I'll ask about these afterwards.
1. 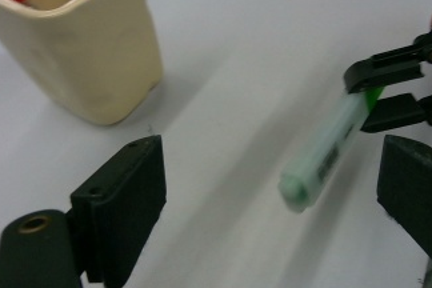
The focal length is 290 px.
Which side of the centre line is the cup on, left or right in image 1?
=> left
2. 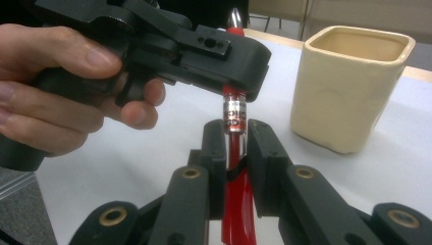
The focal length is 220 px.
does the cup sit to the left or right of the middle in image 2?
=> right
